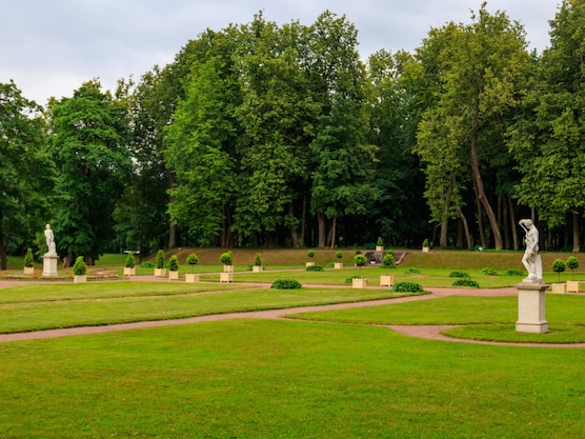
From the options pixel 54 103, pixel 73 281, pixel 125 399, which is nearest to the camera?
pixel 125 399

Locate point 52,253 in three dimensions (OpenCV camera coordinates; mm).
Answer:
(-14300, 2002, 42364)

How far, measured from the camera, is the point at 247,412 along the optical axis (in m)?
9.61

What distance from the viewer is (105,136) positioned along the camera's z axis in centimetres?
6269

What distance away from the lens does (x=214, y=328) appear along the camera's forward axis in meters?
18.7

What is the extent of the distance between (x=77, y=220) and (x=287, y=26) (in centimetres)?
2603

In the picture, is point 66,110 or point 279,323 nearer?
point 279,323

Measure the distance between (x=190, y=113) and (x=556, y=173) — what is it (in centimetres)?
3208

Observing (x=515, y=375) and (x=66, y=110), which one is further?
(x=66, y=110)

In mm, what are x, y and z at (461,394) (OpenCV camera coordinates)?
(2524, 2610, 10691)

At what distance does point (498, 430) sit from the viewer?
8824 mm

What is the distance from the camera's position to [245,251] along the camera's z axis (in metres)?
65.0

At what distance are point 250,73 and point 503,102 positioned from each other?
73.9 ft

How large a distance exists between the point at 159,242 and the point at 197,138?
743 inches

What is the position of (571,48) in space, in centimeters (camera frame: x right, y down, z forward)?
(2069, -1262, 5303)

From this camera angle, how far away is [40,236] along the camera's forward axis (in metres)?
66.5

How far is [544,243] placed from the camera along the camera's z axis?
70.4m

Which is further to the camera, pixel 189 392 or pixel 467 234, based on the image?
pixel 467 234

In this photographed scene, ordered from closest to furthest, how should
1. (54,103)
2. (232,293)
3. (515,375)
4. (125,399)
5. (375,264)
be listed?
(125,399)
(515,375)
(232,293)
(375,264)
(54,103)

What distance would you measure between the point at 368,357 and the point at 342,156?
48.6 metres

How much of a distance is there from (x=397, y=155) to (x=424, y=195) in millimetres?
10455

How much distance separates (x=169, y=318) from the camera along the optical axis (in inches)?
847

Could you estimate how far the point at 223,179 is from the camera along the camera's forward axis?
64.3 metres
